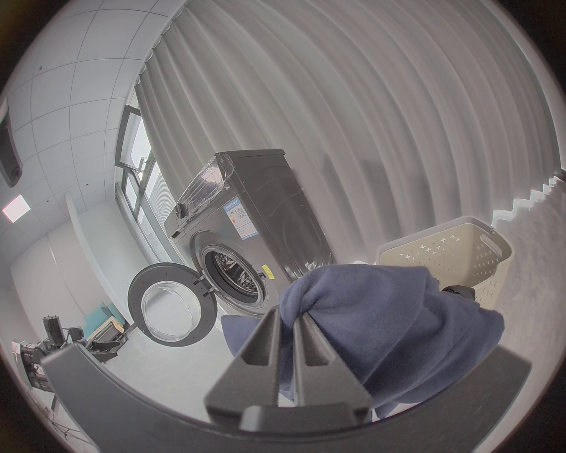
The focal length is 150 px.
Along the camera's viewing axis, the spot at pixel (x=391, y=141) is 24 inches out.
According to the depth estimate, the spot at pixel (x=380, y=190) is 29 inches from the camera.
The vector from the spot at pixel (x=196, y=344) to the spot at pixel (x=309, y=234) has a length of 50 inches.
